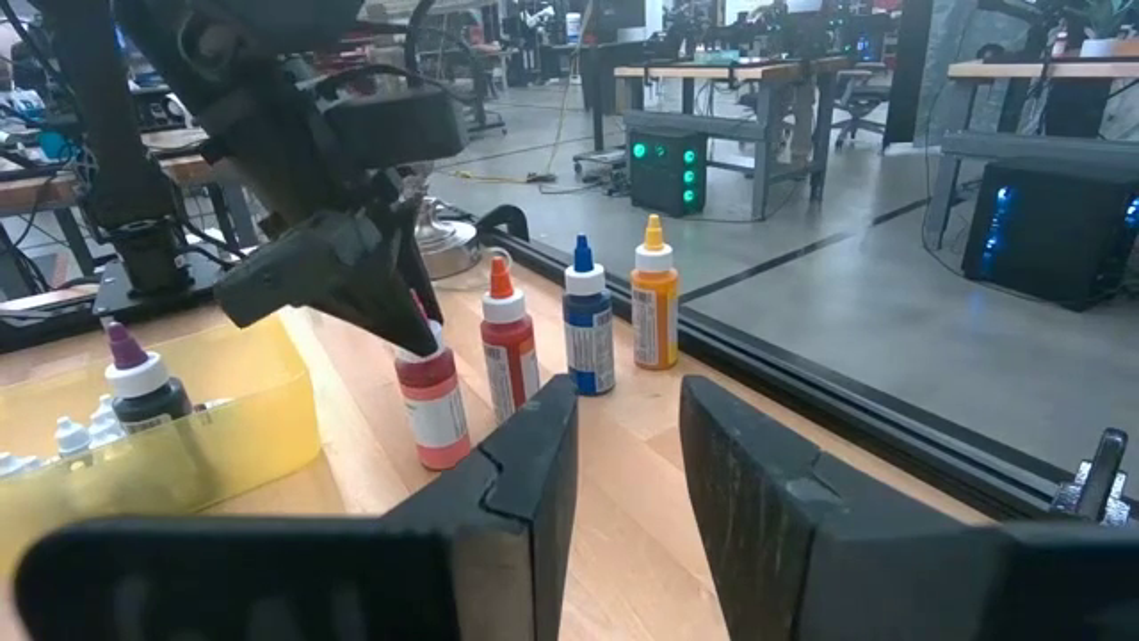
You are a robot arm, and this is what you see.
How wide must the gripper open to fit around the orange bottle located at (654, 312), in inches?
1.3
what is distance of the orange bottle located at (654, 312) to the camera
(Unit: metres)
0.440
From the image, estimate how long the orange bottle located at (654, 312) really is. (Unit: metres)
0.122
